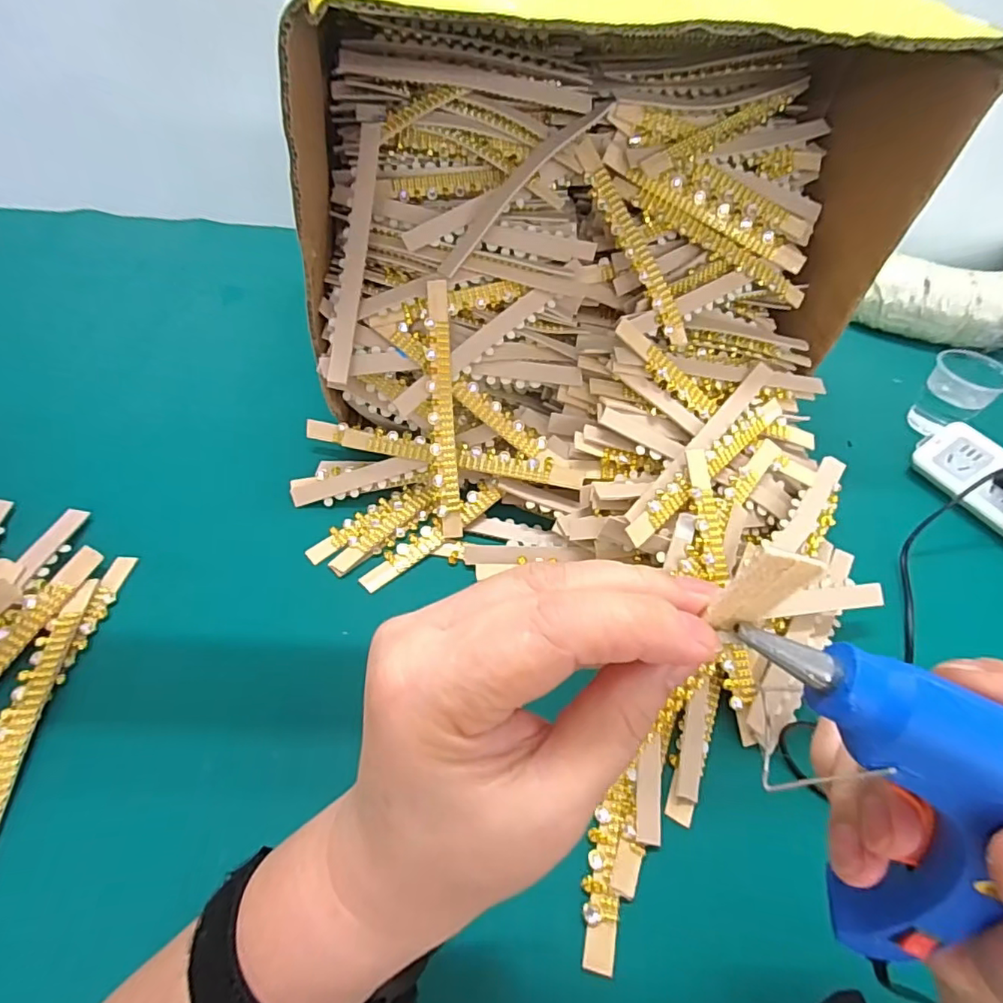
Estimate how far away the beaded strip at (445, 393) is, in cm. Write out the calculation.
Opposite edges: (434, 279), (450, 539)
Real size ≈ 20.6 cm
Size in pixels = sqrt((450 - 434)^2 + (539 - 279)^2) = 260 px
Focal length ≈ 550 px
Depth = focal length * real size / size in pixels = 550 * 20.6 / 260 = 43.6 cm
